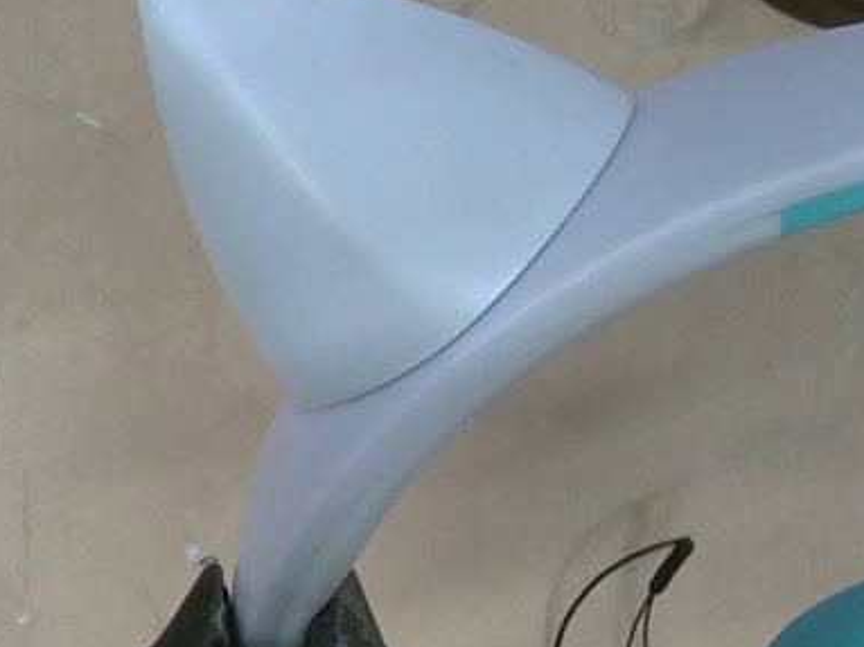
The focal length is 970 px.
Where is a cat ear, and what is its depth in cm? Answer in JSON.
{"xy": [391, 143], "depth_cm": 9.5}
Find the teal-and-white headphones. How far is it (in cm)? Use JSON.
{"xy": [452, 199], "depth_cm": 9.4}
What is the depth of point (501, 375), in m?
0.095
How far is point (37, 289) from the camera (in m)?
0.327
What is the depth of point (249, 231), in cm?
10.2
